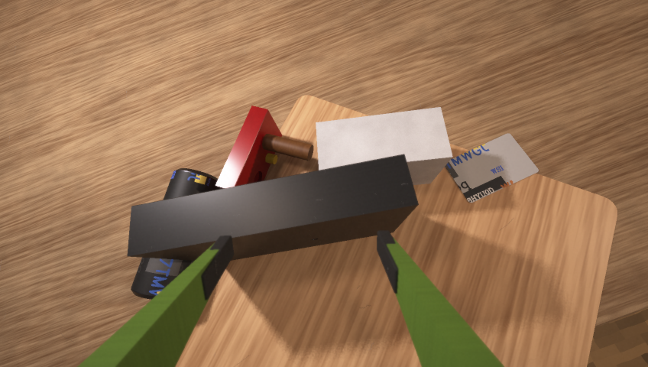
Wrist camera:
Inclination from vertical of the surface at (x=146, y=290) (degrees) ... 82 degrees
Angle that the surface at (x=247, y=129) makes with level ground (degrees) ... 0 degrees
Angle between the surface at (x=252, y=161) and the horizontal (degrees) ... 90 degrees
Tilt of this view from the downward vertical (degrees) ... 19 degrees
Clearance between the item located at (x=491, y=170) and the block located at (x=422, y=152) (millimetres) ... 19 millimetres
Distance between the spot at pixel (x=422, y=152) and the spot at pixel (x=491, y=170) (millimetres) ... 119 millimetres
